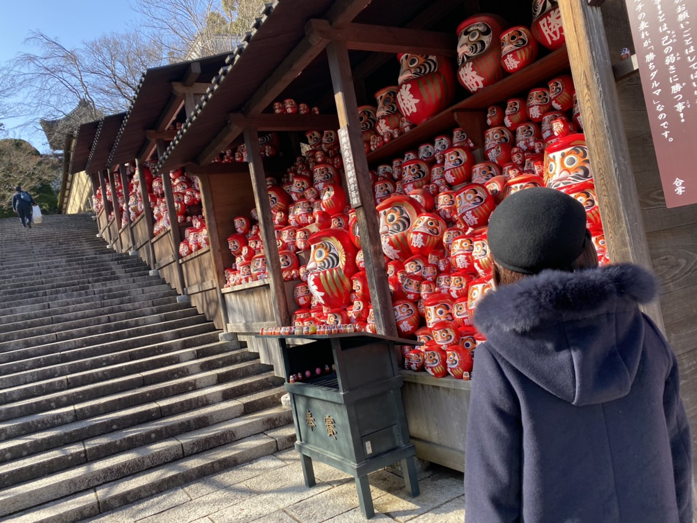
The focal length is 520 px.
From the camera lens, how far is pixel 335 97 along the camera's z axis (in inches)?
189

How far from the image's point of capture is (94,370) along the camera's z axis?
789 centimetres

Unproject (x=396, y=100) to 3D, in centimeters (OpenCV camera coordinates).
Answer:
(55, -184, 591)

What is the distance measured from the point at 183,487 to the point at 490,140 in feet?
15.7

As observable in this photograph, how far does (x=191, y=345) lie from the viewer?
8922 mm

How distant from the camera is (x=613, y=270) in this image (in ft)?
4.40

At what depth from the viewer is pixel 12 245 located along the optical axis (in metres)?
15.9

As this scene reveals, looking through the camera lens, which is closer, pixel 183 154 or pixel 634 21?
pixel 634 21

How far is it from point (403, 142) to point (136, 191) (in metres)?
10.3

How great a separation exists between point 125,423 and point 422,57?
5.68 meters

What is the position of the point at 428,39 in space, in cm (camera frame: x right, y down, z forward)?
(79, -218, 505)

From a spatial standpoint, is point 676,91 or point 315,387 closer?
point 676,91

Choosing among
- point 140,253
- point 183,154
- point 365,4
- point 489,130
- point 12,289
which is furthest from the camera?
point 140,253

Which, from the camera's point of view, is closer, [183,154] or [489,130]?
[489,130]

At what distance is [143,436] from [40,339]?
389cm

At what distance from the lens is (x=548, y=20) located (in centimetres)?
425

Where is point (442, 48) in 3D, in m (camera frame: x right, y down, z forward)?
(0.94, -2.13, 5.15)

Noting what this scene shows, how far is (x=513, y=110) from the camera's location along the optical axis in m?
4.90

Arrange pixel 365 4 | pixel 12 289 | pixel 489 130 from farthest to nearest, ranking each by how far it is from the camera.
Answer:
pixel 12 289, pixel 489 130, pixel 365 4

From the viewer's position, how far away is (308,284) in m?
6.30

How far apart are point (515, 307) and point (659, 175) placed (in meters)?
2.14

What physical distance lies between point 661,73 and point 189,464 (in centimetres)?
565

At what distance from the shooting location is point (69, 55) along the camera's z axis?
86.2 ft
